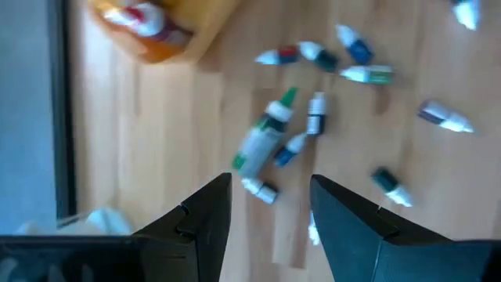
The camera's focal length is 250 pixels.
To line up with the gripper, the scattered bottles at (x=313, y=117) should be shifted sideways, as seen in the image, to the left.
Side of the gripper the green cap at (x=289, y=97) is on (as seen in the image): right
